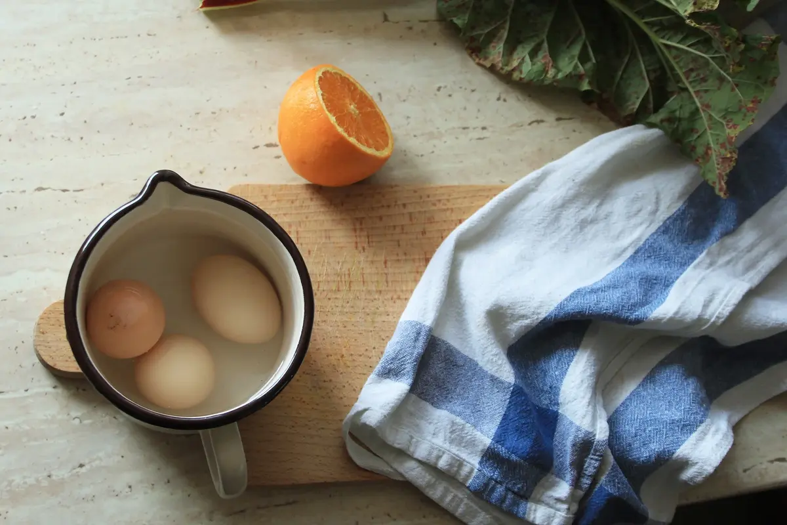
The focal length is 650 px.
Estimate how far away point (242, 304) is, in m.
0.575
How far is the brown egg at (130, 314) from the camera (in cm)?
53.2
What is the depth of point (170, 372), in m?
0.551
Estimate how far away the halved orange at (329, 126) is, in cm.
64.7
